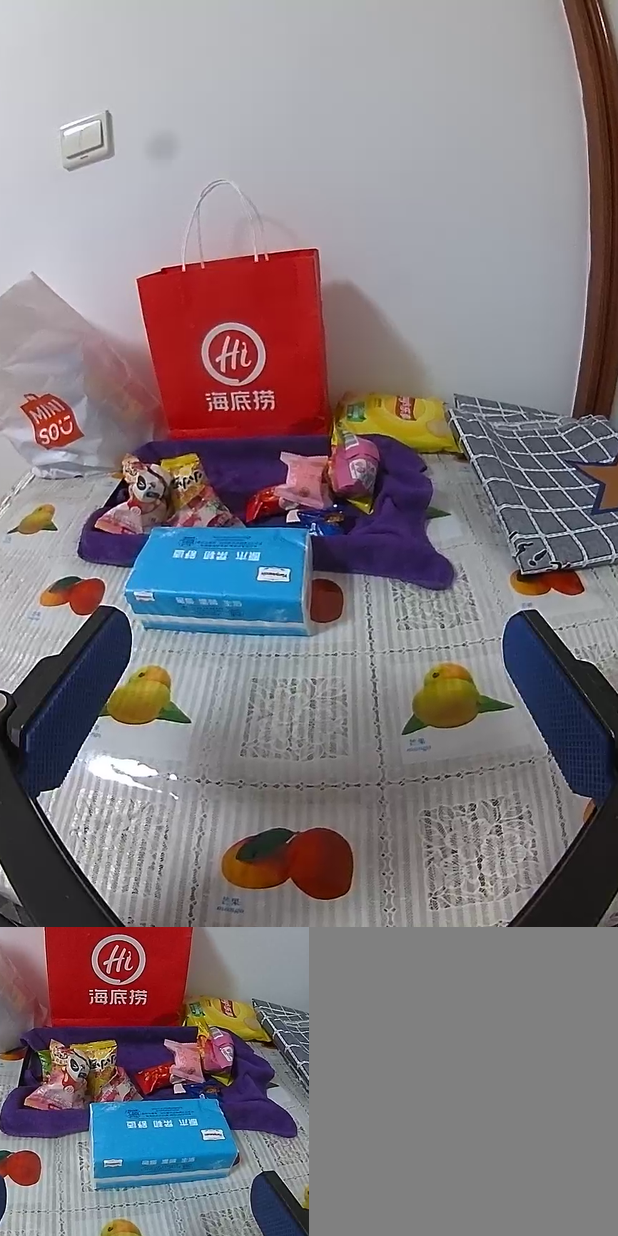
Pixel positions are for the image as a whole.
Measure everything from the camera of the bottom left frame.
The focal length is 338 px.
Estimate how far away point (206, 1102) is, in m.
0.394
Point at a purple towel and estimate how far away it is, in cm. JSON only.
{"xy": [255, 1107], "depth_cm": 42.6}
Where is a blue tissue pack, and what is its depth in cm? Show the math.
Position in the image: (162, 1143)
Endpoints: (91, 1146), (234, 1138)
Span in pixels = √((234 − 91)² + (1146 − 1138)²) = 143 px
Physical span ≈ 15.4 cm
Distance from the camera = focal length × physical span / span in pixels = 338 × 15.4 / 143 = 36.4 cm
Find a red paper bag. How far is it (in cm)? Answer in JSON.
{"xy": [118, 954], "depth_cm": 49.5}
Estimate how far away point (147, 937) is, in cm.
48.1
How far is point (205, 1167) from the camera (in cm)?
35.2
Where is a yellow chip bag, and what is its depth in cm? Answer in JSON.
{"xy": [225, 1017], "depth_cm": 61.5}
